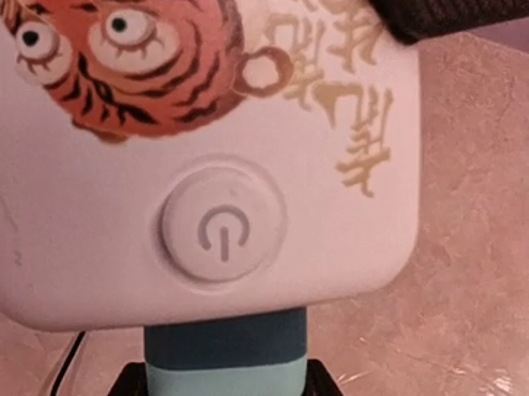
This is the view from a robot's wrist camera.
<question>If the robot picked up the teal plug and carried it over to the cube at pixel (x=184, y=82), would it move up or down in the image?</question>
<answer>Up</answer>
<question>Keeping the camera still, which direction would the cube at pixel (x=184, y=82) have to move to be centred left-to-right in the image? Answer left or right.</question>
<answer>Right</answer>
